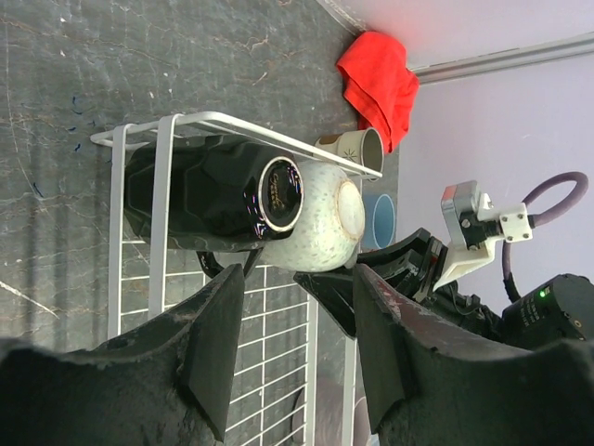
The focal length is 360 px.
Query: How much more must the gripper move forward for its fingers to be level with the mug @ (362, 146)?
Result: 31.1 centimetres.
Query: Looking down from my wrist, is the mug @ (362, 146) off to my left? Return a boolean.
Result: false
